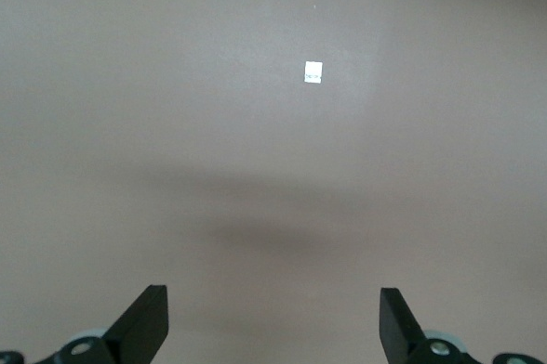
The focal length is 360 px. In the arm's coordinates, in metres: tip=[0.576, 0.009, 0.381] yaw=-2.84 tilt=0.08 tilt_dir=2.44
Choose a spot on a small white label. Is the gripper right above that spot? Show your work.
Small white label: pixel (312, 66)
Going straight down, the gripper lands at: (280, 160)
Error right in the picture ≈ 0.051 m
Error up in the picture ≈ 0.139 m
Picture right, in the arm's axes = (cos(yaw), sin(yaw)) = (cos(-2.84), sin(-2.84)) = (-0.955, -0.297)
Picture up, in the arm's axes = (-sin(yaw), cos(yaw)) = (0.297, -0.955)
Move = error right * picture right + error up * picture up = 0.051 * (-0.955, -0.297) + 0.139 * (0.297, -0.955) = (-0.007, -0.148) m
Target = tip + move = (0.576, 0.009) + (-0.007, -0.148) = (0.569, -0.139) m
Distance to move = sqrt((-0.007)^2 + (-0.148)^2) = 0.148 m
Lined up (within 0.02 m)? 0.148 >= 0.02, so no
